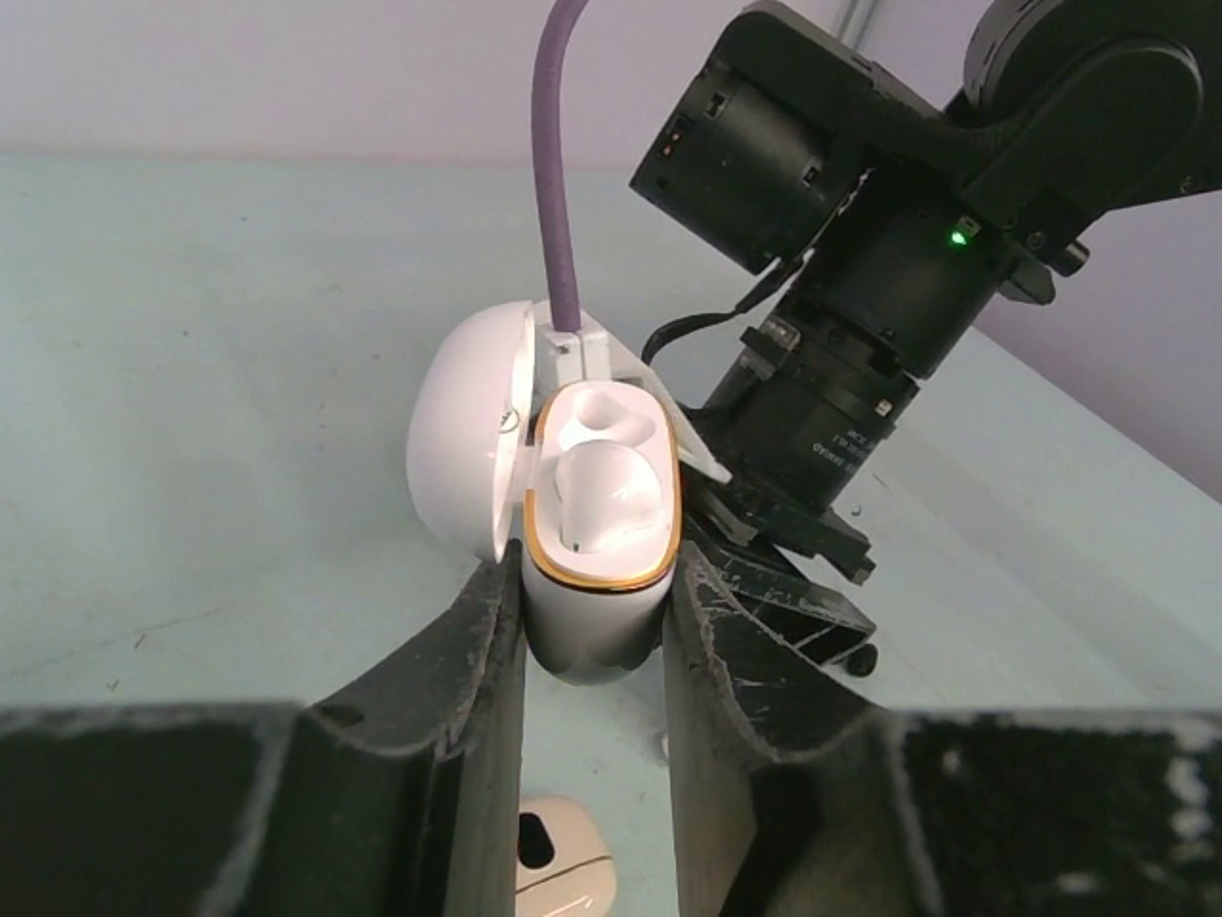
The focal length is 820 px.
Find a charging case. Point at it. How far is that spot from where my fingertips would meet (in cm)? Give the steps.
Where the fingertips would meet: pixel (605, 558), depth ≈ 14.9 cm
Charging case: pixel (581, 478), depth ≈ 11.5 cm
Ahead = object depth - fingertip depth = 11.5 - 14.9 = -3.4 cm
Right of the fingertips ≈ -0.3 cm
Down from the fingertips ≈ -1.5 cm
Total distance = √(ahead² + right² + down²) = √((-3.4)² + (-0.3)² + (-1.5)²) = 3.7 cm
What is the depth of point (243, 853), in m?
0.034
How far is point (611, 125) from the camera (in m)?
0.776
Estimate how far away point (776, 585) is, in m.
0.257
